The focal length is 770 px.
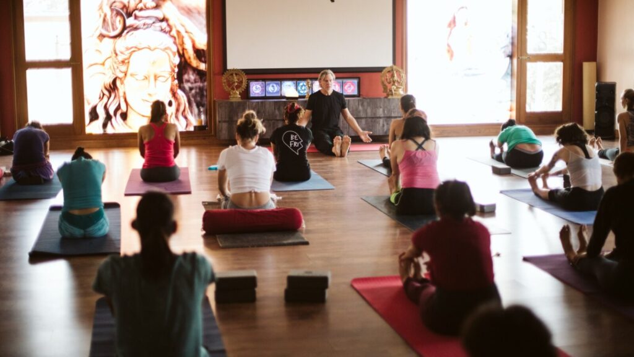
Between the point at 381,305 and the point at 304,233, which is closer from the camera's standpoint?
the point at 381,305

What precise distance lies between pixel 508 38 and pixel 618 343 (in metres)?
9.35

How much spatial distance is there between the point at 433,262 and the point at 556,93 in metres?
9.76

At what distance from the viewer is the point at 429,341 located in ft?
11.0

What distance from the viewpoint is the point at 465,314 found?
3.34m

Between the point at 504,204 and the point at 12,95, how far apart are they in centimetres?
714

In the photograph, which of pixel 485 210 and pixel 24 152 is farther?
pixel 24 152

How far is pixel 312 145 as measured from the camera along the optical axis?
35.1ft

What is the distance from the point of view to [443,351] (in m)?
3.25

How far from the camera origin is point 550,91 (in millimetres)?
12383

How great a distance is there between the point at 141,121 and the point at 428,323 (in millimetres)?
8231

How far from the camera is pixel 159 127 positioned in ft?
24.5

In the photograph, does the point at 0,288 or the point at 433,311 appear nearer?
the point at 433,311

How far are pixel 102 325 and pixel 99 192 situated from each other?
1.81 m

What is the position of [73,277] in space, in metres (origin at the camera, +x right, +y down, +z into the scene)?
(-1.41, 0.58, 4.45)

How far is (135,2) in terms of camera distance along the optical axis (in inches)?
422

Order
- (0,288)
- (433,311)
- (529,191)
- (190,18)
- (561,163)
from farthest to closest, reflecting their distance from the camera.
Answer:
1. (190,18)
2. (561,163)
3. (529,191)
4. (0,288)
5. (433,311)

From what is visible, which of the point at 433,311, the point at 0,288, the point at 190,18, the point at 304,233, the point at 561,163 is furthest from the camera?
the point at 190,18

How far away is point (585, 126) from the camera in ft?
40.2

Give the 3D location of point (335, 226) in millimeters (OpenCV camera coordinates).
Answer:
(137, 359, 5746)

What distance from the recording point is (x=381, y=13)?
11578 mm

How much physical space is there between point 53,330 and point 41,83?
7.79 m

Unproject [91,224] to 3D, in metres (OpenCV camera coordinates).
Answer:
(-1.55, 0.31, 5.28)
